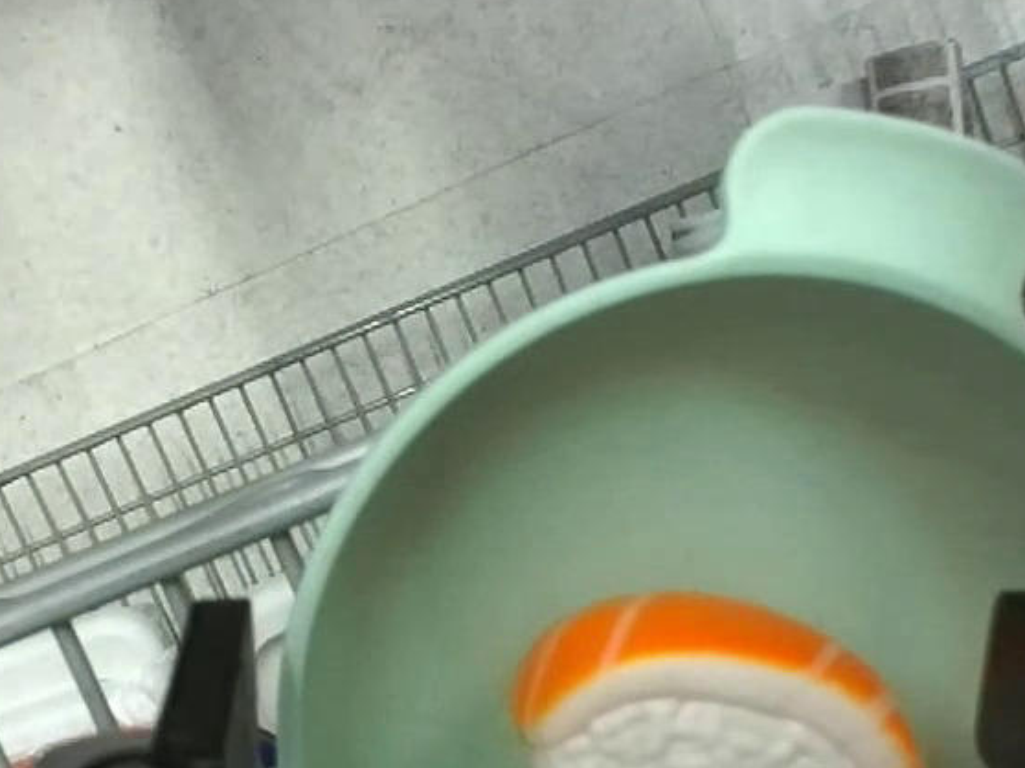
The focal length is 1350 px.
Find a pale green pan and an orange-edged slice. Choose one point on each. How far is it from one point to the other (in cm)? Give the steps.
Pale green pan: pixel (781, 427), depth ≈ 18.1 cm
Orange-edged slice: pixel (708, 721), depth ≈ 19.1 cm
Offset in the image plane ≈ 4.2 cm
Depth offset = 19.1 − 18.1 = 1.0 cm
Distance = √(offset in the image plane² + depth offset²) = √(4.2² + 1.0²) = 4.3 cm
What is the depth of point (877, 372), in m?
0.170
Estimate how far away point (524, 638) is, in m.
0.199
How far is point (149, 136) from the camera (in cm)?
89.8
